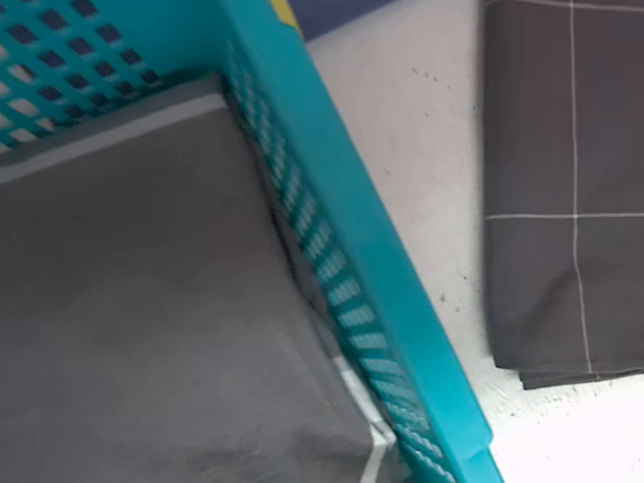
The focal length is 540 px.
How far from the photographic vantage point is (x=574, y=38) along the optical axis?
0.864 feet

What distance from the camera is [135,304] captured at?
24.6 centimetres

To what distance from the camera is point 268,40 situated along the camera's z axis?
0.18 m

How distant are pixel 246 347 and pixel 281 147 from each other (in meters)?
0.08

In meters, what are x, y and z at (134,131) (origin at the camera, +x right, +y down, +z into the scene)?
(-0.065, -0.037, 0.234)

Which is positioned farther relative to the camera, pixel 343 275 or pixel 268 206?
pixel 268 206

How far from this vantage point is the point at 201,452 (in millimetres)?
245

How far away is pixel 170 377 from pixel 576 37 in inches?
9.65

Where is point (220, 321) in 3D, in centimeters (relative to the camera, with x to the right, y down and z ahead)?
(-3.8, 3.2, 23.7)

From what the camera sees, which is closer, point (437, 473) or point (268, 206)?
point (437, 473)

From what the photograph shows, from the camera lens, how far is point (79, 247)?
246 mm

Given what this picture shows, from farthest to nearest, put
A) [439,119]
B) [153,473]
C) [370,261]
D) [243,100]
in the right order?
[439,119]
[153,473]
[243,100]
[370,261]

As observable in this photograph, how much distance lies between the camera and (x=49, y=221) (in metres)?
0.25

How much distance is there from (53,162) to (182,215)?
0.05 metres

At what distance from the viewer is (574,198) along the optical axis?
0.26 metres

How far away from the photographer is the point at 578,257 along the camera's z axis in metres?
0.25

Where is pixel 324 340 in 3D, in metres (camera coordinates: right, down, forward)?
(0.003, 0.040, 0.232)

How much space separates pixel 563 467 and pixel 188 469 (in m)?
0.18

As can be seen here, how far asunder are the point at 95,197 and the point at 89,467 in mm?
105

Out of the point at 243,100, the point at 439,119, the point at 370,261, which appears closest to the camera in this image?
the point at 370,261

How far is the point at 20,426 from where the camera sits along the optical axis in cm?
25.8

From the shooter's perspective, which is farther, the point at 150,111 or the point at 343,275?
the point at 150,111
